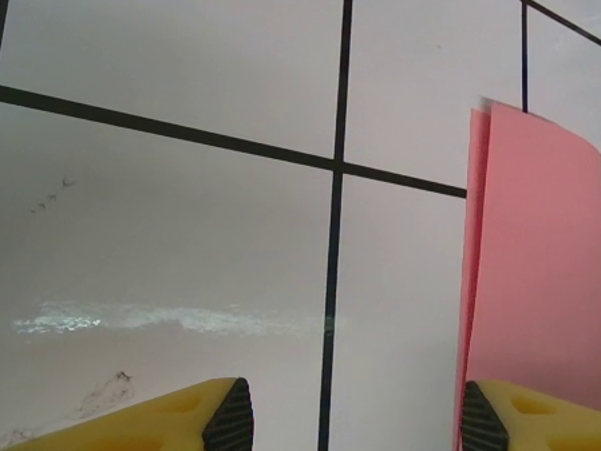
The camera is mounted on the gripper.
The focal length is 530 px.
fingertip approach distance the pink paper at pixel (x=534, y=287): 12.4 cm
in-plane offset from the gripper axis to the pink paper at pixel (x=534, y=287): 7.9 cm to the right; 6.0 cm down
